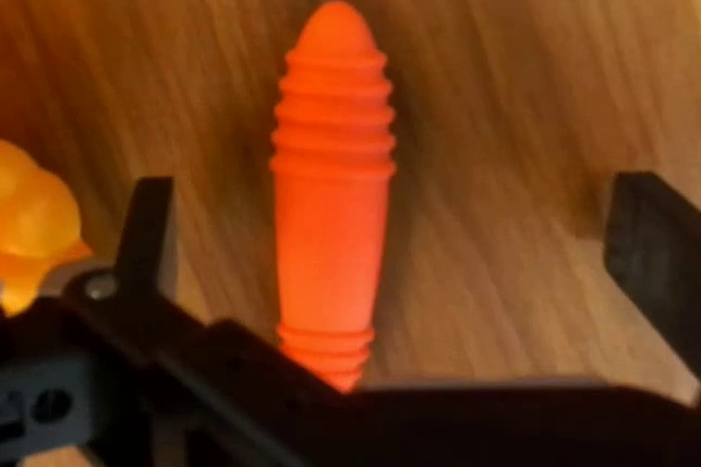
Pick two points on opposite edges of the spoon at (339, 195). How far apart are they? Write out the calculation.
Physical span ≈ 2.2 cm
Opposite edges: (275, 195), (387, 195)
Span in pixels = 387 - 275 = 112 px
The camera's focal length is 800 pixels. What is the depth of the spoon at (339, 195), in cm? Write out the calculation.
Distance from the camera = focal length × physical span / span in pixels = 800 × 2.2 / 112 = 15.7 cm
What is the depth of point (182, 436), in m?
0.093
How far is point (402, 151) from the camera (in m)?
0.173
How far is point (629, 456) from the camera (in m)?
0.083
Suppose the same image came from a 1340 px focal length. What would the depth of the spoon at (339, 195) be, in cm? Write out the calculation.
Distance from the camera = focal length × physical span / span in pixels = 1340 × 2.2 / 112 = 26.3 cm
